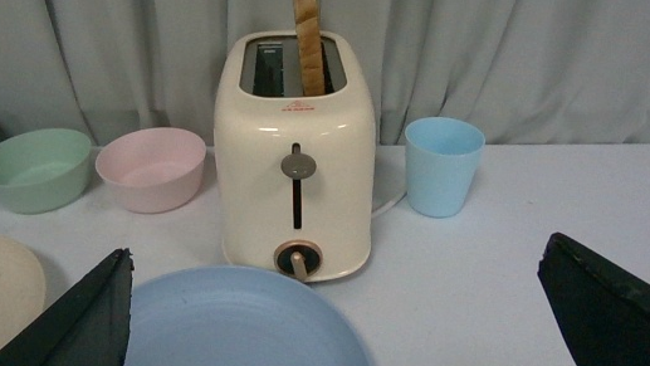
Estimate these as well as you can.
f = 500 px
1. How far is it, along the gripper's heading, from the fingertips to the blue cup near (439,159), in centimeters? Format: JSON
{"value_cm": 32.1}
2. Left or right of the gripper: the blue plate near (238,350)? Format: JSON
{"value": "left"}
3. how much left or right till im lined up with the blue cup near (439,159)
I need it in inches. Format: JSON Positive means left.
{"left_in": -5.7}
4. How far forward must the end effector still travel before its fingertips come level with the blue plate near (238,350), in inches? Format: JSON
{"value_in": 6.6}
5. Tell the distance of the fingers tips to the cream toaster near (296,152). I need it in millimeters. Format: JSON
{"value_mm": 253}
